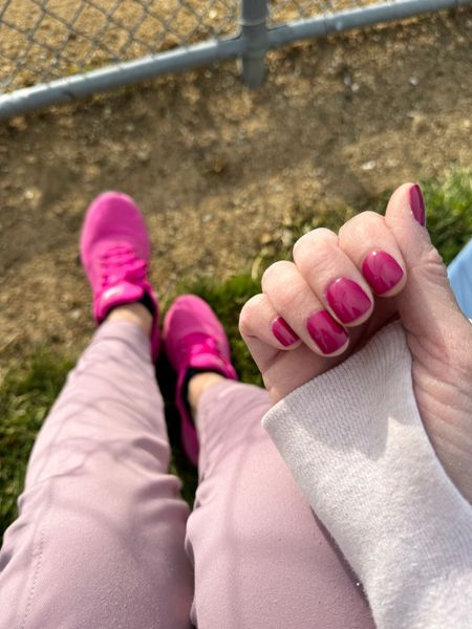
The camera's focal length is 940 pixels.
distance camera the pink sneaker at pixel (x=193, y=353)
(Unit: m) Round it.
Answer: 1.21
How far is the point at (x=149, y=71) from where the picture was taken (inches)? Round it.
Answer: 48
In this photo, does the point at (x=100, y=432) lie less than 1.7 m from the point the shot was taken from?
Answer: Yes.
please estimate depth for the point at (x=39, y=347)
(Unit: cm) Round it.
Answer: 121
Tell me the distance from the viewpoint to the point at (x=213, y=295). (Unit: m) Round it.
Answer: 1.26
